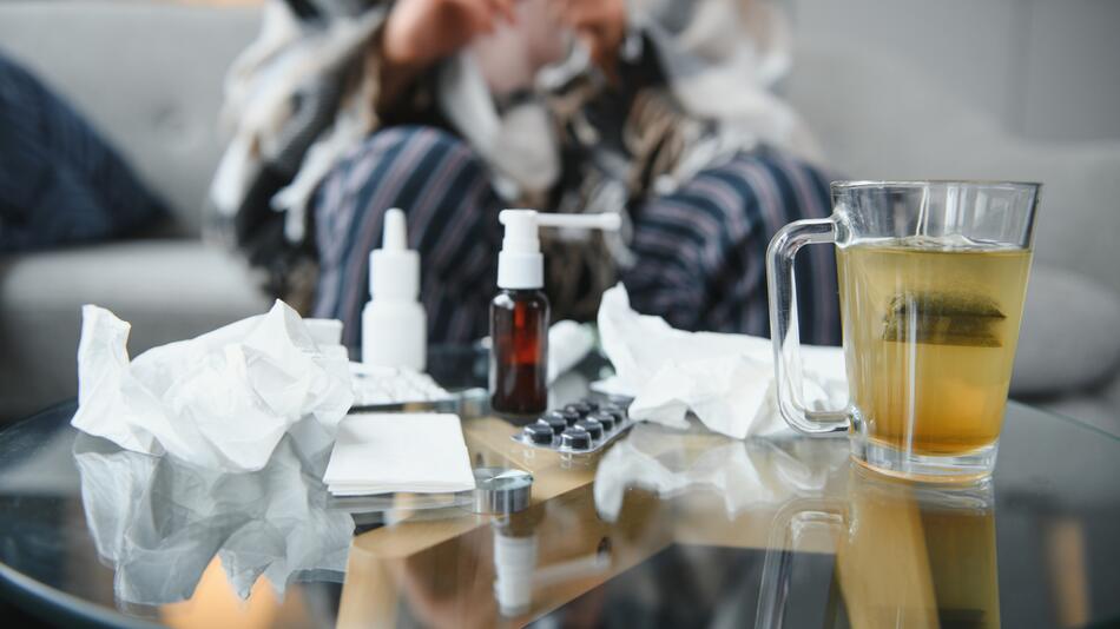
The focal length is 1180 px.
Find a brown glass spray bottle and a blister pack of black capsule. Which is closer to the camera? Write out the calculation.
Brown glass spray bottle: pixel (526, 311), depth: about 64.9 cm
Blister pack of black capsule: pixel (577, 428), depth: about 57.5 cm
Depths: 57.5 < 64.9
Closer to the camera: blister pack of black capsule
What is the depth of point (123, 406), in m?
0.550
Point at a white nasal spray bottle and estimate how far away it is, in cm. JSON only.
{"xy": [394, 302], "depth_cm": 73.6}
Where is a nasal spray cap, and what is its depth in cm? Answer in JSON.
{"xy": [528, 243], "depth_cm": 64.3}
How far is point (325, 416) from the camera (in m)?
0.563
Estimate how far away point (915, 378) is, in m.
0.530
